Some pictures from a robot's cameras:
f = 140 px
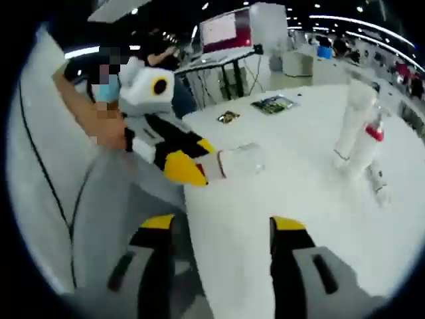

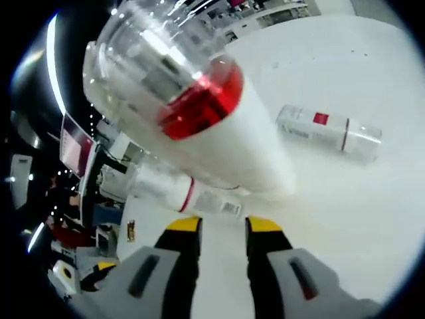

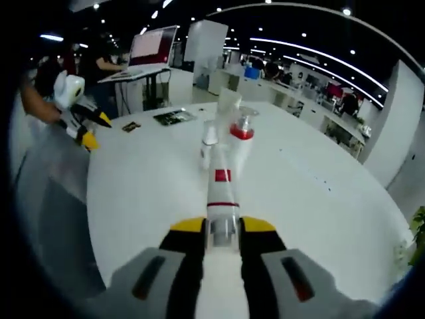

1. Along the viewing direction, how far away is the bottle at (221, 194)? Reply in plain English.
Along the camera's viewing axis, the bottle at (221, 194) is 4.8 inches out.
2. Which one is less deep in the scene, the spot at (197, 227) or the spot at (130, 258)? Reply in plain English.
Looking at the spot at (197, 227) and the spot at (130, 258), the camera sits closer to the spot at (197, 227).
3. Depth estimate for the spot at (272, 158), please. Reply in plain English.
The camera is separated from the spot at (272, 158) by 16.8 inches.
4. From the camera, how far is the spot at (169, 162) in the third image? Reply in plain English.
The photo places the spot at (169, 162) in the third image at a depth of 13.2 inches.
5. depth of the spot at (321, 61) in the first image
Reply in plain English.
The spot at (321, 61) in the first image lies at roughly 67.3 inches from the camera.
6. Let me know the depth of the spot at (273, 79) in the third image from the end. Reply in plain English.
As far as I can tell, the spot at (273, 79) in the third image from the end is 116.1 inches from the camera.
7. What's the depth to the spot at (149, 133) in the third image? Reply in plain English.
The camera is separated from the spot at (149, 133) in the third image by 16.4 inches.
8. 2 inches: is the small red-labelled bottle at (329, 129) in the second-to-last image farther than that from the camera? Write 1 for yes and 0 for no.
1
